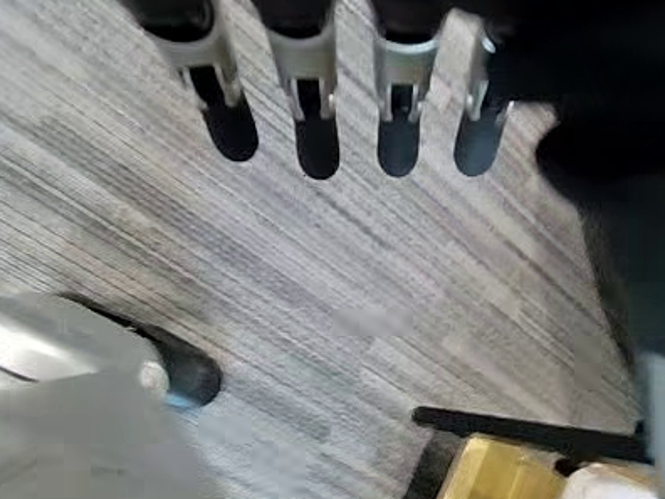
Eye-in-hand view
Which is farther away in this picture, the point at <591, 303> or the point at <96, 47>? The point at <591, 303>.
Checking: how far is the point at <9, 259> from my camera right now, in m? Around 0.535 m.
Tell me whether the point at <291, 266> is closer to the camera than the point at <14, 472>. No.
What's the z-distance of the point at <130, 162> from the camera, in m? Around 0.596 m.
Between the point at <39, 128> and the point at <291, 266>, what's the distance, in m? Around 0.285 m.
